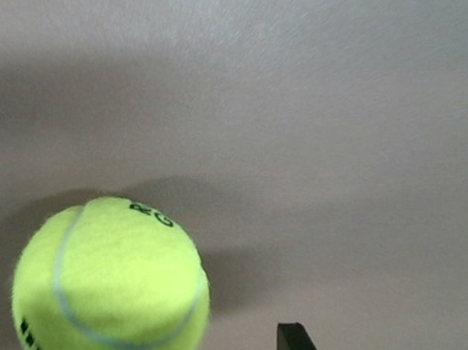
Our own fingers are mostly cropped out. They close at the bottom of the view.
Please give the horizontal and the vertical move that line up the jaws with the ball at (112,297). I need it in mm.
Left by 4 millimeters, up by 20 millimeters.
